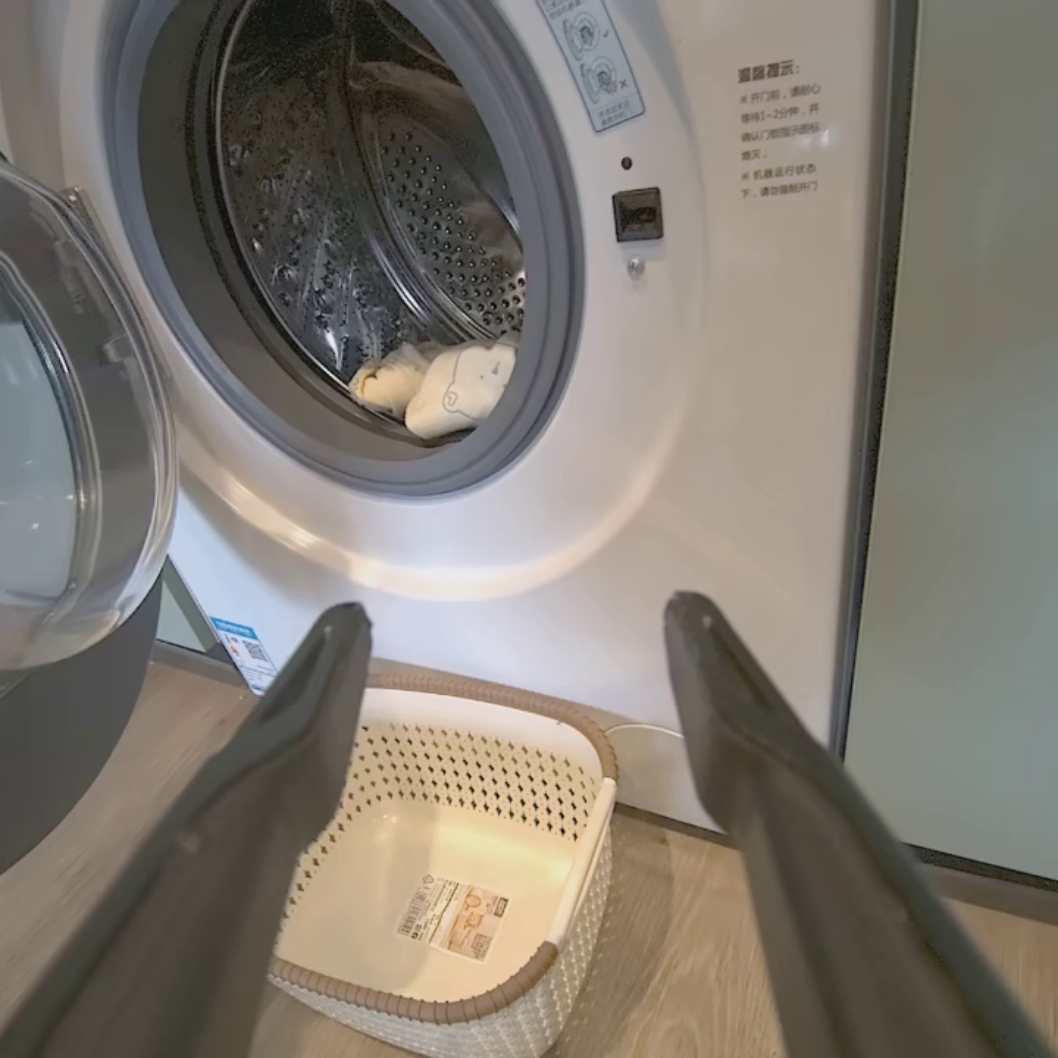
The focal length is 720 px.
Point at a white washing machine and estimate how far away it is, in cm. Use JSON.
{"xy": [559, 178], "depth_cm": 32.9}
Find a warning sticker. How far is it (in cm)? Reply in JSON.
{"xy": [454, 913], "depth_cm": 57.0}
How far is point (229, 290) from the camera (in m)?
0.538
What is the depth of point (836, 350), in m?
0.304
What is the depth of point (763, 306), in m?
0.305
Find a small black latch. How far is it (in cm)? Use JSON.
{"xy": [637, 203], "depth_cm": 32.1}
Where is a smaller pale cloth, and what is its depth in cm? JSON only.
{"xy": [388, 376], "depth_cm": 56.0}
